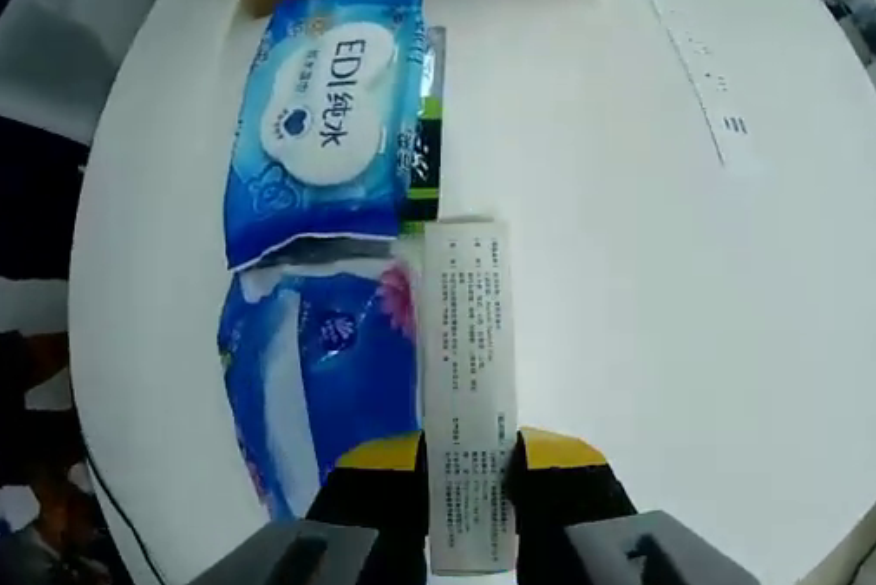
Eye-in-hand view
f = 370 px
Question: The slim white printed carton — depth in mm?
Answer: 106 mm

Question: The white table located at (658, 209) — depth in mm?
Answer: 206 mm

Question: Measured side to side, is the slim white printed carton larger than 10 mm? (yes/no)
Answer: yes

